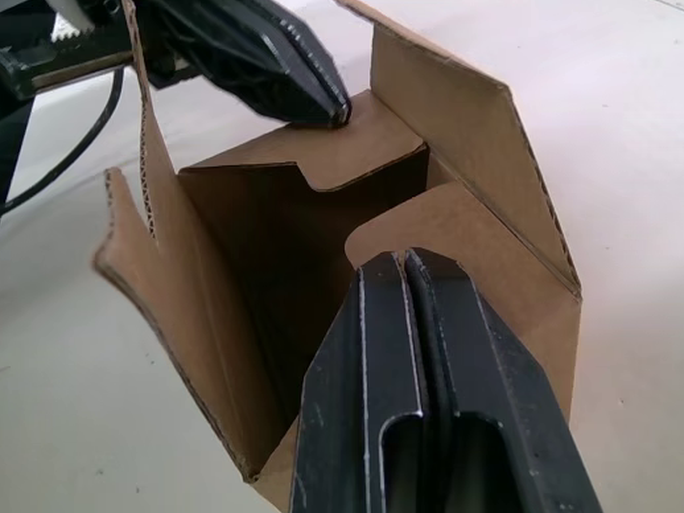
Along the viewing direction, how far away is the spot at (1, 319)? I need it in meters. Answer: The depth is 0.240 meters.
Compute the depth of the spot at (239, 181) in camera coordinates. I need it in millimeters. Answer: The camera is 158 millimeters from the spot at (239, 181).
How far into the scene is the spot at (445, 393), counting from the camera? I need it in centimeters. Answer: Around 6.2 centimeters.
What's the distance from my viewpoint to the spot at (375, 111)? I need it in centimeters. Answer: 15.0 centimeters or so.
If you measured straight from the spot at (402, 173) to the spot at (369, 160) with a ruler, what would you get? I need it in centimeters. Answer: 1.5 centimeters
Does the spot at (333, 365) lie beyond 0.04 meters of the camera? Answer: yes
